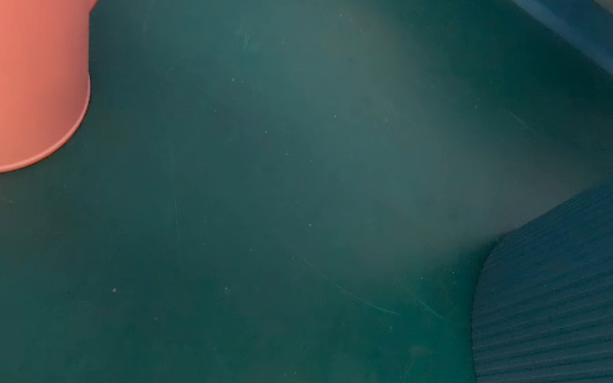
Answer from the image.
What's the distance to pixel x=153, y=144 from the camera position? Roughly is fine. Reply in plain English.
From the viewpoint of this photo, pixel x=153, y=144 is 25 cm away.
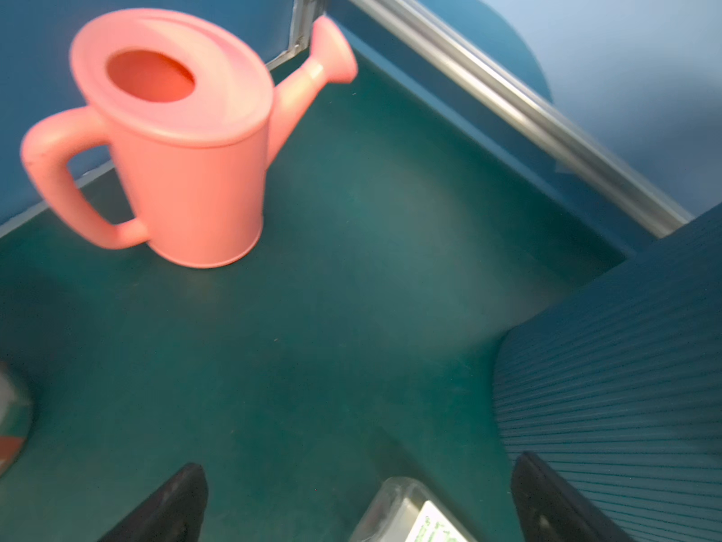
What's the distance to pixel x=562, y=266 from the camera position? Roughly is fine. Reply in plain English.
From the viewpoint of this photo, pixel x=562, y=266 is 41 cm away.
